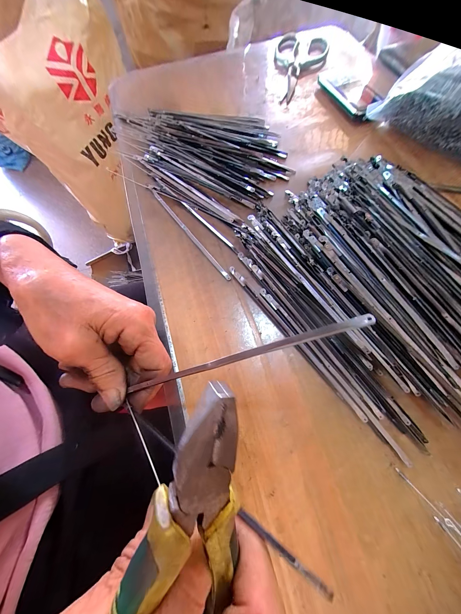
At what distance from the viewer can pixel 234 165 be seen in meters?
0.312

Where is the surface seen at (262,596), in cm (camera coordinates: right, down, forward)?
(1.2, 11.2, 8.5)

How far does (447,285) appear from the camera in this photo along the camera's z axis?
0.202 m

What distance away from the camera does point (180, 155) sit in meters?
0.321

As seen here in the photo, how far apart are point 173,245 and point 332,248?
0.181 metres

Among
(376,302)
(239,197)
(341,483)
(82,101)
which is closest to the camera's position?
(341,483)

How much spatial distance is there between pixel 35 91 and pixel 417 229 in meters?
0.858

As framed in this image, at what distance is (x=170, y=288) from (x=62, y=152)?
0.673 metres

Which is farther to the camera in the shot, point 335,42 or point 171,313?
point 335,42

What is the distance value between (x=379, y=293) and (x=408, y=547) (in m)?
0.193

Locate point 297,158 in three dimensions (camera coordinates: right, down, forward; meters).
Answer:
(0.097, -0.216, 0.322)

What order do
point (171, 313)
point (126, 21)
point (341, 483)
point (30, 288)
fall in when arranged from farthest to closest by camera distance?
point (126, 21)
point (171, 313)
point (341, 483)
point (30, 288)

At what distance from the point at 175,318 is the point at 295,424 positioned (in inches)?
6.09

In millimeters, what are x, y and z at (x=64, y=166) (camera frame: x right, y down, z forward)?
(-474, -402, 634)

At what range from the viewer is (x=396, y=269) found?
205mm

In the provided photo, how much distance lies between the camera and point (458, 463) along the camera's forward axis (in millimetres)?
179

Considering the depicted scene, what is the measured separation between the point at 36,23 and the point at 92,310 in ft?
2.682

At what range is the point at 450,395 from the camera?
183 mm

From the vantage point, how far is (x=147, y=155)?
33.0 centimetres

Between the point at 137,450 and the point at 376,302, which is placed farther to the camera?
the point at 137,450

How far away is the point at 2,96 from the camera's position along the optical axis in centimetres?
48.7

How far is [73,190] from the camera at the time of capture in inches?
28.17

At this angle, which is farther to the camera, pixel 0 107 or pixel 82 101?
pixel 82 101
